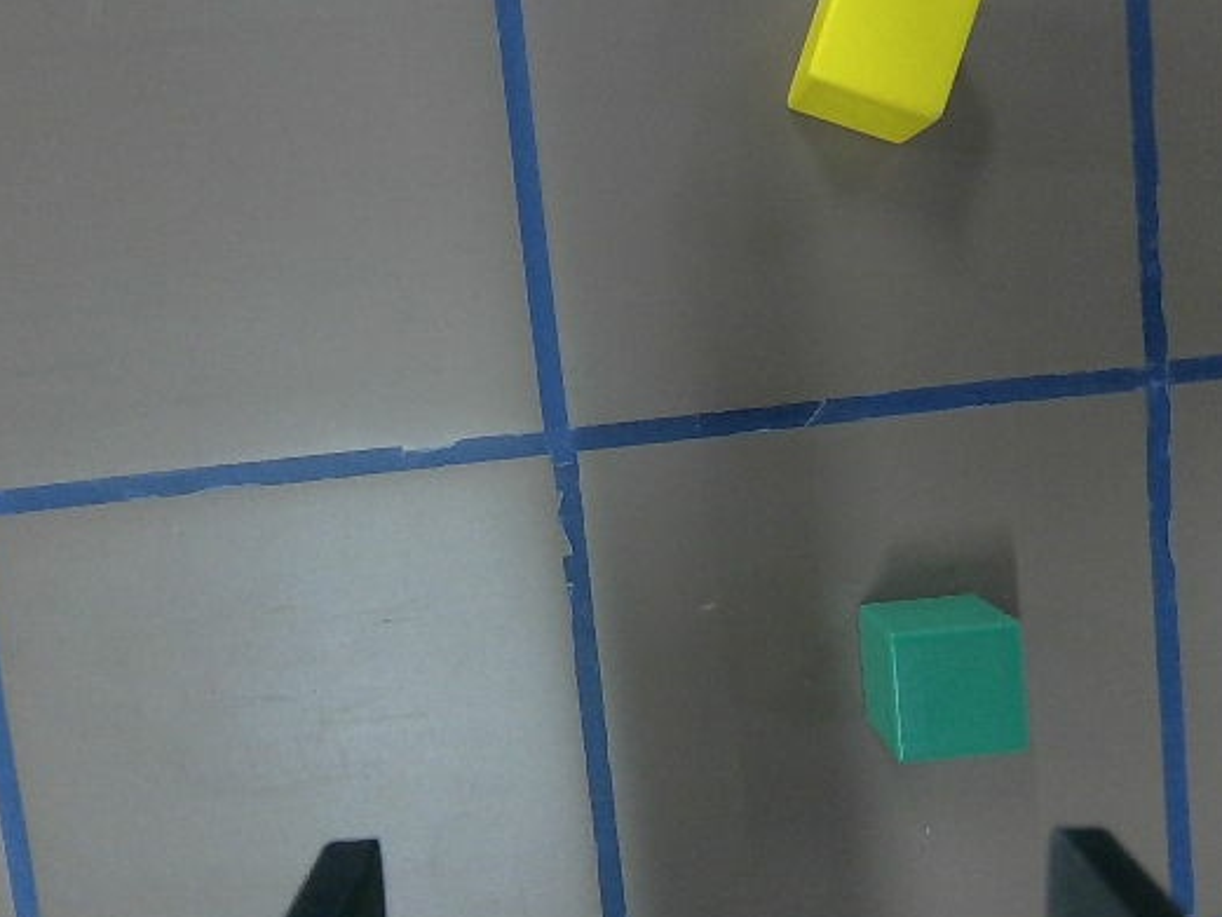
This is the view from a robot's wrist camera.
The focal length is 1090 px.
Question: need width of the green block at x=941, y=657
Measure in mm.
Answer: 61

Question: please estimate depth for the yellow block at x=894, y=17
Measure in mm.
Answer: 374

